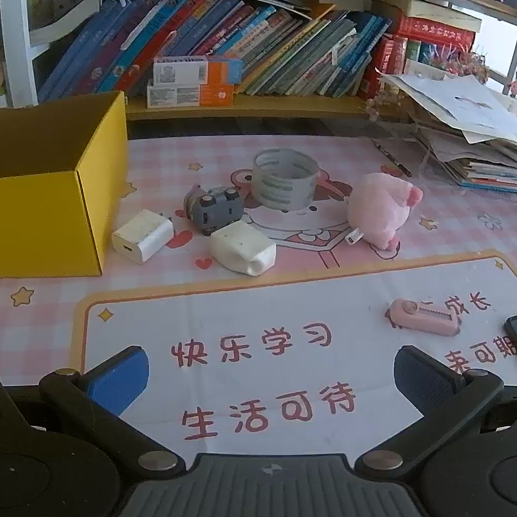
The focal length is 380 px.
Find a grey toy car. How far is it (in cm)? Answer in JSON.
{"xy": [214, 210], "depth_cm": 40.2}
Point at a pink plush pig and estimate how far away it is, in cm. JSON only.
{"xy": [377, 212], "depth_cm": 39.4}
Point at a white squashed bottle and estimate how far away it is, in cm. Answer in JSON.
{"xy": [244, 248], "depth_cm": 35.9}
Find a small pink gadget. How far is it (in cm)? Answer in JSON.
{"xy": [424, 320], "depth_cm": 33.2}
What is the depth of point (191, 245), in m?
0.398
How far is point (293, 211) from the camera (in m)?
0.462
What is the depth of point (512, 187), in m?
0.578
